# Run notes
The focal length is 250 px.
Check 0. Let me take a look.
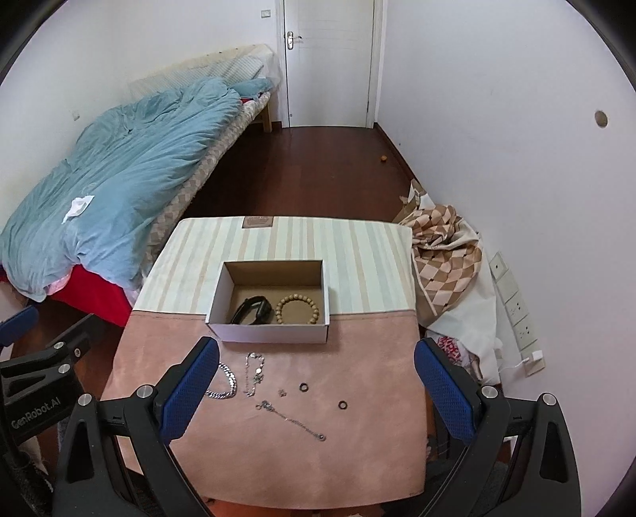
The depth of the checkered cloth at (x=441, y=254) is 82.9 centimeters.
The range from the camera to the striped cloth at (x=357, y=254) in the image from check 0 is 51.0 centimeters.
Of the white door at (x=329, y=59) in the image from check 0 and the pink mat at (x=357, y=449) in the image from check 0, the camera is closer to the pink mat.
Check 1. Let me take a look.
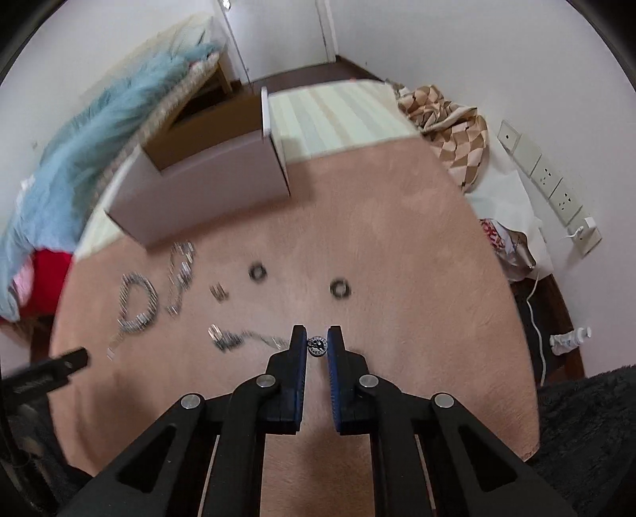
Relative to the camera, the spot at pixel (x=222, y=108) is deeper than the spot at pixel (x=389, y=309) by 6.7 centimeters.
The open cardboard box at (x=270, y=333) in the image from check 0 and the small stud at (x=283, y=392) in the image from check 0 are 9.4 centimeters apart.
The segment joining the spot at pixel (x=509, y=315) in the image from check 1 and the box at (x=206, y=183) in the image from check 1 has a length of 26.2 centimeters.
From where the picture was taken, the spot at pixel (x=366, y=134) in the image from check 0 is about 208.9 centimeters away.
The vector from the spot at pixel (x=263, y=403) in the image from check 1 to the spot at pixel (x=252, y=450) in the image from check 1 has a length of 2.2 centimeters.
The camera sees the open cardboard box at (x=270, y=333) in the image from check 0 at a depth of 35.2 centimeters.
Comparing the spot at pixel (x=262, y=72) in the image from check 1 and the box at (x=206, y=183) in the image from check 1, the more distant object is the spot at pixel (x=262, y=72) in the image from check 1.
